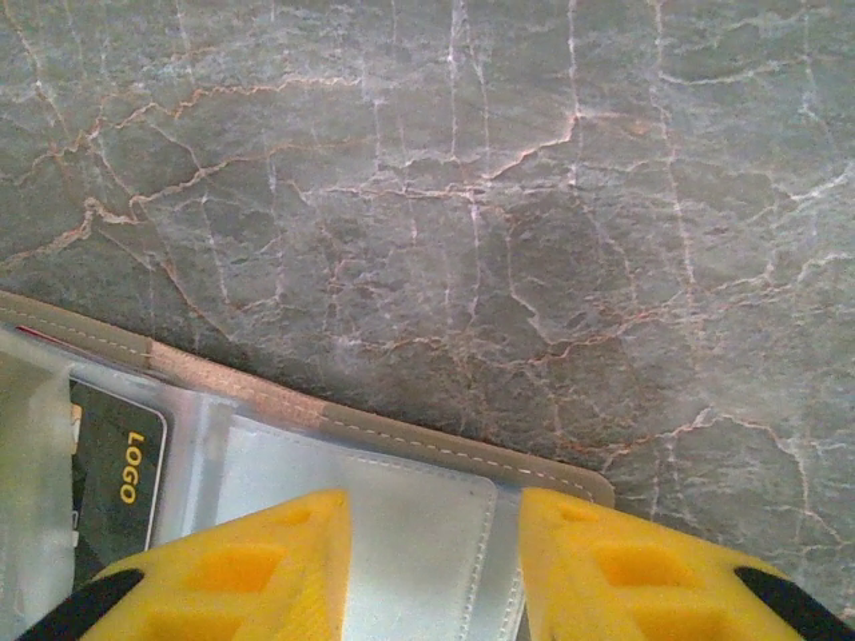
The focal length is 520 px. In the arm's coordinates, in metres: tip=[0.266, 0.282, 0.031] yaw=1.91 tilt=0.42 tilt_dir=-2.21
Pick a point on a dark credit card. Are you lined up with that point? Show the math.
Dark credit card: at (116, 461)
Going straight down, the gripper lands at: (447, 488)
Error right in the picture ≈ -0.070 m
Error up in the picture ≈ 0.002 m
Picture right, in the arm's axes = (cos(yaw), sin(yaw)) = (cos(1.91), sin(1.91)) = (-0.333, 0.943)
Picture up, in the arm's axes = (-sin(yaw), cos(yaw)) = (-0.943, -0.333)
Move = error right * picture right + error up * picture up = -0.070 * (-0.333, 0.943) + 0.002 * (-0.943, -0.333) = (0.021, -0.067) m
New position = tip + move = (0.266, 0.282) + (0.021, -0.067) = (0.287, 0.215) m
Distance to move = sqrt(0.021^2 + (-0.067)^2) = 0.070 m
Lined up (within 0.02 m)? 0.070 >= 0.02, so no
